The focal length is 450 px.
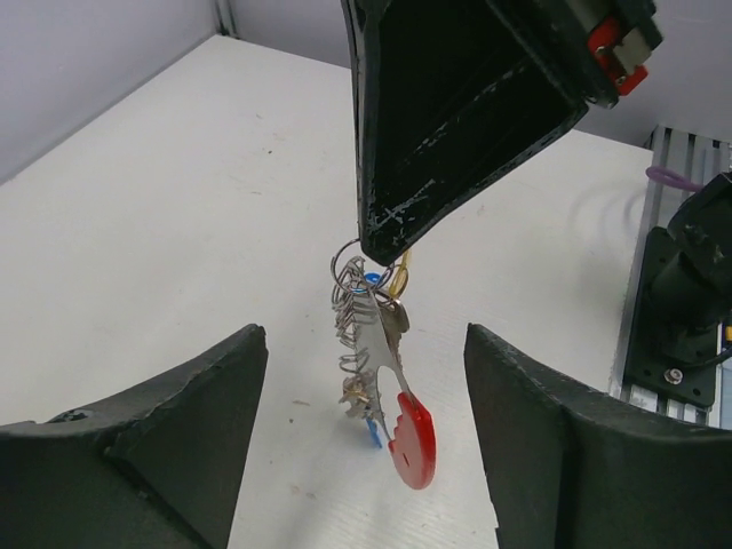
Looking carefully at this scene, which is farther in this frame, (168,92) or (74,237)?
(168,92)

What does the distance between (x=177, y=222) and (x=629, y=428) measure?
508 mm

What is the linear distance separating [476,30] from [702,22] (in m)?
0.58

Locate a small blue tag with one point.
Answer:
[374, 431]

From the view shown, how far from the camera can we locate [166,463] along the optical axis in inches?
2.99

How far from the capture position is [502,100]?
12.4 cm

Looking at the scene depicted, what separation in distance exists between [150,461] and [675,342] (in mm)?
452

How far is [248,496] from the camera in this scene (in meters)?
0.34

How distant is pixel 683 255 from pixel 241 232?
0.42m

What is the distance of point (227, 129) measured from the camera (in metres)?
0.60

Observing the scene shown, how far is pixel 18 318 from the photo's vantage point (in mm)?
427

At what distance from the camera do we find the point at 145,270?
0.46 meters

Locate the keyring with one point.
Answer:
(368, 337)

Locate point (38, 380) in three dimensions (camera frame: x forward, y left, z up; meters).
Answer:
(0.391, 0.289, -0.089)

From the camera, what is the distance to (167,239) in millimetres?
484

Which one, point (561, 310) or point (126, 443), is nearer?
point (126, 443)

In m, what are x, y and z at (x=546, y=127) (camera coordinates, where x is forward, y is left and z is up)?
(0.128, -0.052, 0.043)

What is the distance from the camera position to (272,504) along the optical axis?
0.33 m

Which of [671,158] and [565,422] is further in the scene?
[671,158]
